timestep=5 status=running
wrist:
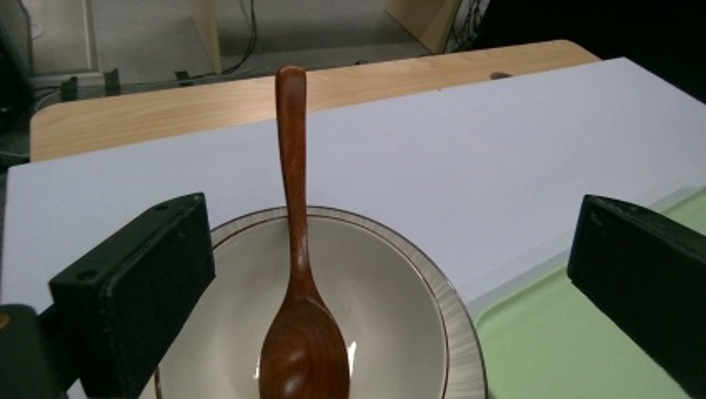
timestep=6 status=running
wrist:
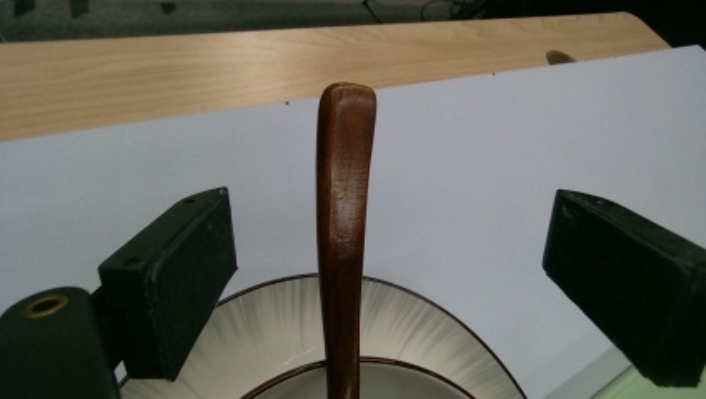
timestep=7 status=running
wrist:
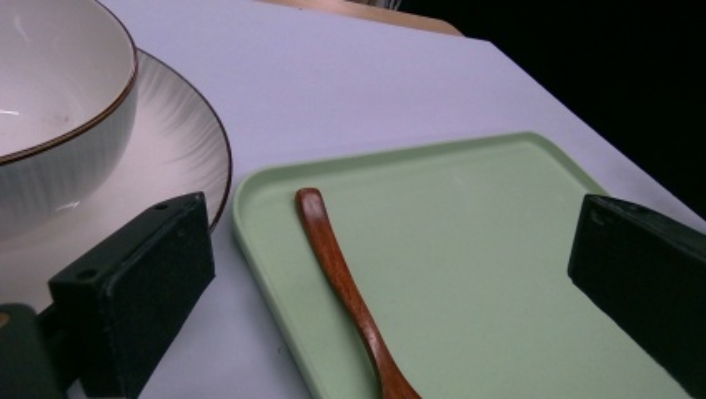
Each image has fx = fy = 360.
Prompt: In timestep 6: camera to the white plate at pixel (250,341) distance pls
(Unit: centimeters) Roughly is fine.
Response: 15 cm

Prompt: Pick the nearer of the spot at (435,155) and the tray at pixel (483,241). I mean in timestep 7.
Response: the tray at pixel (483,241)

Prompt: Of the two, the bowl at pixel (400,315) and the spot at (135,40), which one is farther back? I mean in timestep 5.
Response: the spot at (135,40)

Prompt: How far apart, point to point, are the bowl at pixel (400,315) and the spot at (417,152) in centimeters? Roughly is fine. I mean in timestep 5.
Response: 20 cm

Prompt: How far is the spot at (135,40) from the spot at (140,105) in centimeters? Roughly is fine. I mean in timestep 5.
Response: 157 cm

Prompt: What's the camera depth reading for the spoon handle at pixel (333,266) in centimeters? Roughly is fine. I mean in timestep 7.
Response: 19 cm

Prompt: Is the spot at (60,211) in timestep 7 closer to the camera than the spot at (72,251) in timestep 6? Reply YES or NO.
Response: YES

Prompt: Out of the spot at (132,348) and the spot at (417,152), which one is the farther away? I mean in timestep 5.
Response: the spot at (417,152)

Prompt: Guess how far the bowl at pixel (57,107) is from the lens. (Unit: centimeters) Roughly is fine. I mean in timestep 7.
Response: 16 cm

